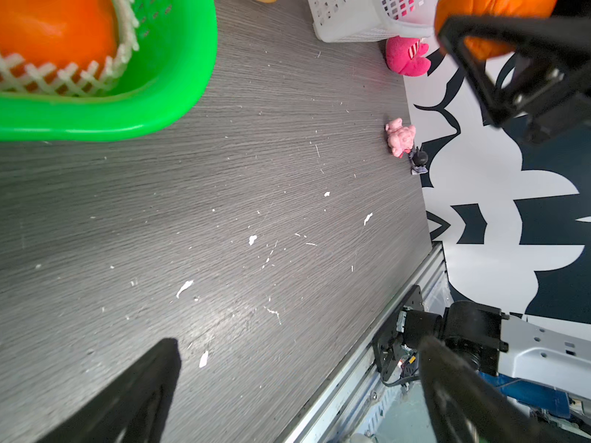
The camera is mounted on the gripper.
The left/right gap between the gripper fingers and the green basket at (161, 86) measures 6 centimetres left.
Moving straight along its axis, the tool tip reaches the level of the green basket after 6 centimetres.
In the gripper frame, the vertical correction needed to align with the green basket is 9 centimetres up.
